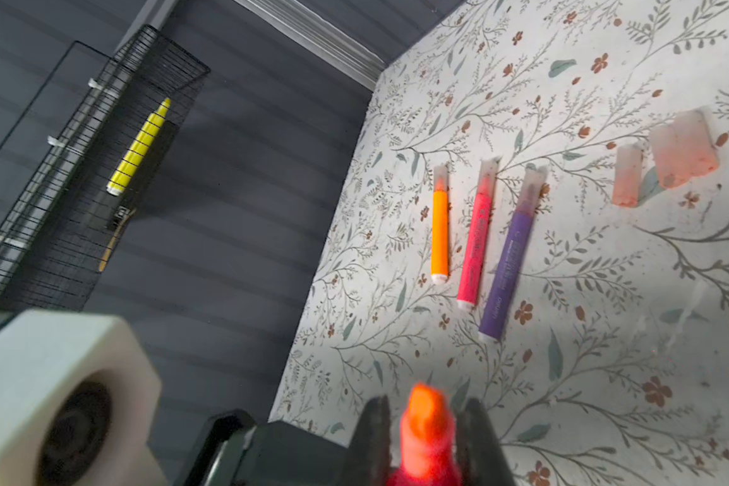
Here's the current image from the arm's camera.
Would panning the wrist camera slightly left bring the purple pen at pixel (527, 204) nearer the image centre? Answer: no
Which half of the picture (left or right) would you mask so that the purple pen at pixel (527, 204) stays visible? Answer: left
